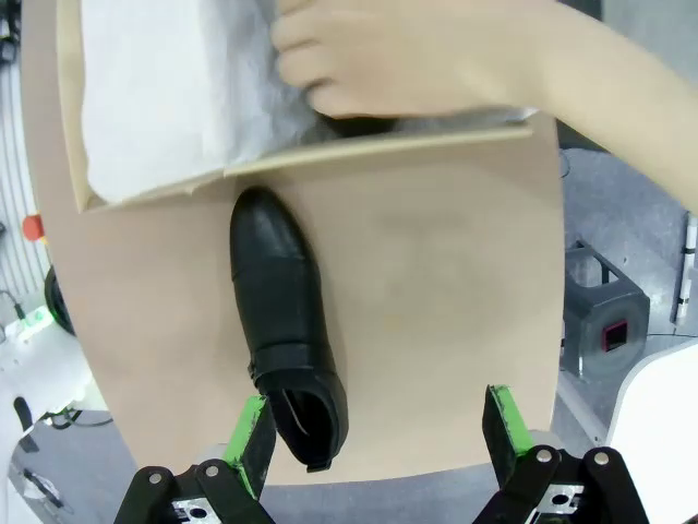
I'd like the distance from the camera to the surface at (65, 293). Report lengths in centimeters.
43.3 cm.
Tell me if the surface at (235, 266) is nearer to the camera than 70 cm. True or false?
True.
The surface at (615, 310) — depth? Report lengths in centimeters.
87.1 cm.
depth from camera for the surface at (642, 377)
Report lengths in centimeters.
38.5 cm.
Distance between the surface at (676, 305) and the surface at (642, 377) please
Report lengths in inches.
51.4 in.
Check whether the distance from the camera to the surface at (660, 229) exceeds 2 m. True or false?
False.
